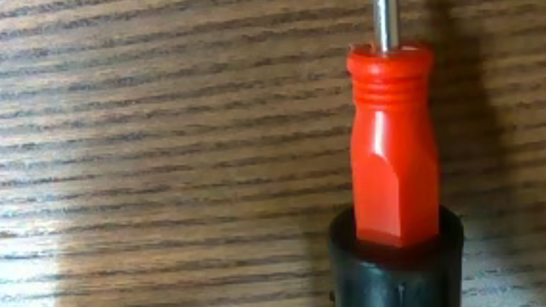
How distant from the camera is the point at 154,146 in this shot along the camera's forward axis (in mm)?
90

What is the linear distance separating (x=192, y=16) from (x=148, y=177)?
0.080 ft

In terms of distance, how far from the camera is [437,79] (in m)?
0.083

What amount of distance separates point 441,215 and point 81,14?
5.4 centimetres

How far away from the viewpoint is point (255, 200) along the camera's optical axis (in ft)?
0.303

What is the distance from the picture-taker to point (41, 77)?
87 millimetres

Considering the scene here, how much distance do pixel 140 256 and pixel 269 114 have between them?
3.1 cm

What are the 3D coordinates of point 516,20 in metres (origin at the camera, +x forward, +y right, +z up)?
(0.078, 0.032, 0.017)

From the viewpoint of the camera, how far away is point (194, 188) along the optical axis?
0.303ft

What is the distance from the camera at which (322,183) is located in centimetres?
9.0

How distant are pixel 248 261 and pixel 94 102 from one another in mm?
32

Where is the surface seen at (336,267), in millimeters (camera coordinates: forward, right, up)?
(82, 9, -15)

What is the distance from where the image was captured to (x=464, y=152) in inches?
3.41

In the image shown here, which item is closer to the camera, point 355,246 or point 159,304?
point 355,246

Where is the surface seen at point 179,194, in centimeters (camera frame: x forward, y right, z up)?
(9.3, -1.3, -0.6)

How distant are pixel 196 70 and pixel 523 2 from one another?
4.4 cm

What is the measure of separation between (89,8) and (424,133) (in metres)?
0.045

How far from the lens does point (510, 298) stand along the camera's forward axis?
0.096m

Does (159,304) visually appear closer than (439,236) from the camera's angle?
No

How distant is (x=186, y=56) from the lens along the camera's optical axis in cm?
8.5
